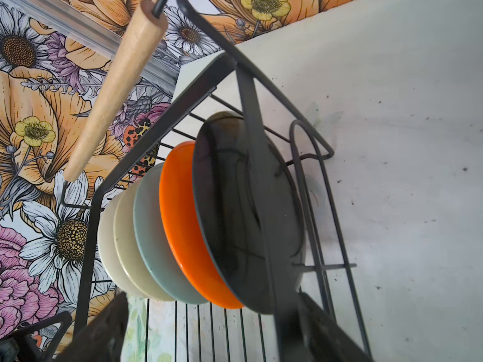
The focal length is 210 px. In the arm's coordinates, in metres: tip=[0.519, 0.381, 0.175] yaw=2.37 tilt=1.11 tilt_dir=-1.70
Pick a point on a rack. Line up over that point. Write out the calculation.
Rack: at (295, 327)
Going straight down, the gripper lands at: (342, 282)
Gap right in the picture ≈ 0.028 m (as if seen from straight overhead; perspective puts the point's pixel left of the landing spot)
Gap up in the picture ≈ -0.006 m
Picture right, in the arm's axes = (cos(yaw), sin(yaw)) = (cos(2.37), sin(2.37)) = (-0.717, 0.697)
Picture up, in the arm's axes = (-sin(yaw), cos(yaw)) = (-0.697, -0.717)
Move = gap right × picture right + gap up × picture up = 0.028 × (-0.717, 0.697) + (-0.006) × (-0.697, -0.717) = (-0.016, 0.024) m
Goal = tip + move = (0.519, 0.381) + (-0.016, 0.024) = (0.503, 0.405) m
Distance to move = √((-0.016)² + 0.024²) = 0.029 m
Lined up to begin with (within 0.02 m)? 0.029 ≥ 0.02, so no
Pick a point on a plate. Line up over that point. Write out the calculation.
Plate: at (162, 271)
Going straight down, the gripper lands at: (342, 282)
Gap right in the picture ≈ -0.088 m
Gap up in the picture ≈ 0.010 m
Picture right, in the arm's axes = (cos(yaw), sin(yaw)) = (cos(2.37), sin(2.37)) = (-0.717, 0.697)
Picture up, in the arm's axes = (-sin(yaw), cos(yaw)) = (-0.697, -0.717)
Move = gap right × picture right + gap up × picture up = -0.088 × (-0.717, 0.697) + 0.010 × (-0.697, -0.717) = (0.056, -0.069) m
Goal = tip + move = (0.519, 0.381) + (0.056, -0.069) = (0.575, 0.312) m
Distance to move = √(0.056² + (-0.069)²) = 0.089 m
Lined up to begin with (within 0.02 m)? 0.089 ≥ 0.02, so no
